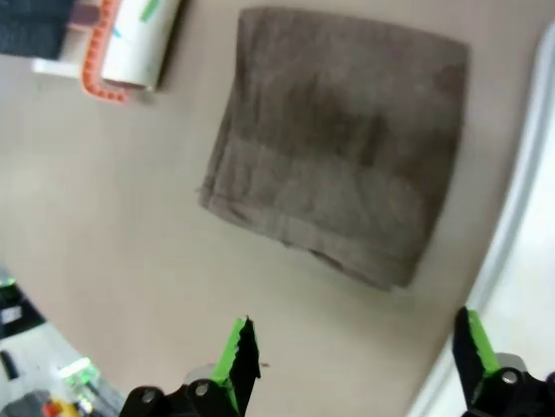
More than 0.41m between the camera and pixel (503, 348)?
no
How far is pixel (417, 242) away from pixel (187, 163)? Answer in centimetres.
Close to 18.8cm.
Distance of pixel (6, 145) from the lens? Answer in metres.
The camera is 0.476m from pixel (6, 145).
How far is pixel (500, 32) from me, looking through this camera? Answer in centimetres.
Maybe 17.8cm.
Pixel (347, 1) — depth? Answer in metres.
About 0.221m from the camera.
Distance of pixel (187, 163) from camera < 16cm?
no
